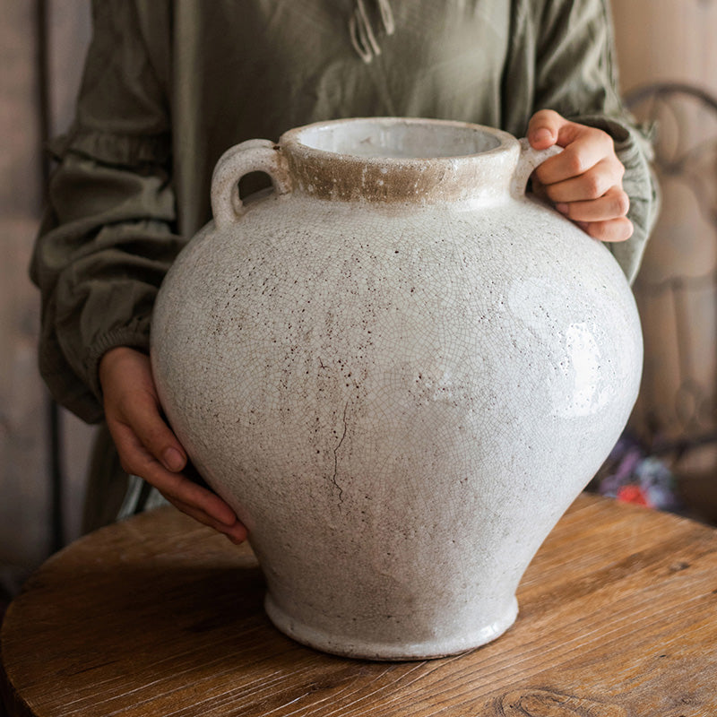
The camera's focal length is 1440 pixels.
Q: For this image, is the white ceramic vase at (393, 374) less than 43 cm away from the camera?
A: No.
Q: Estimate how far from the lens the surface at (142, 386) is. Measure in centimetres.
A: 113.5 cm.
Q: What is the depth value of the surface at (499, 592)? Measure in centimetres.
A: 108.1 cm.
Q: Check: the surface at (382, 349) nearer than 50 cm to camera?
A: No.
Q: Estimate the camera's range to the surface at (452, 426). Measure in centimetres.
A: 94.8 cm.
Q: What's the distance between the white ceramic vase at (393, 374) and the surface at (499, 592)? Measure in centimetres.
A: 23.3 cm.
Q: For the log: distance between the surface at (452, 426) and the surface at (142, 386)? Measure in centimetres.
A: 29.9 cm.
